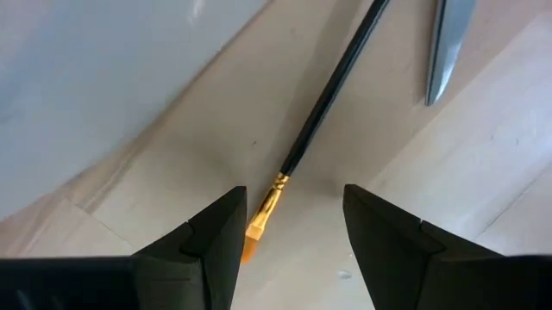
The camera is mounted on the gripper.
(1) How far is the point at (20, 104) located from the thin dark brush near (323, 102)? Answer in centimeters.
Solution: 10.7
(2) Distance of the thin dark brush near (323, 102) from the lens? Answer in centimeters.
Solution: 10.0
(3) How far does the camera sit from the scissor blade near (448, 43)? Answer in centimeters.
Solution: 9.7
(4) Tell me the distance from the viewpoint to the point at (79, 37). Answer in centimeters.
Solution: 9.4
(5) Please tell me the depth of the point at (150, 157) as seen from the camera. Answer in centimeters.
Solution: 10.4
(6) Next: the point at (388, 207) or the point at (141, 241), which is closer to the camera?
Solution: point at (388, 207)
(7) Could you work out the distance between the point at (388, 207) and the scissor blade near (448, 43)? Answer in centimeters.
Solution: 6.2
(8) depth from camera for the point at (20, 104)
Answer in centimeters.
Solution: 9.8
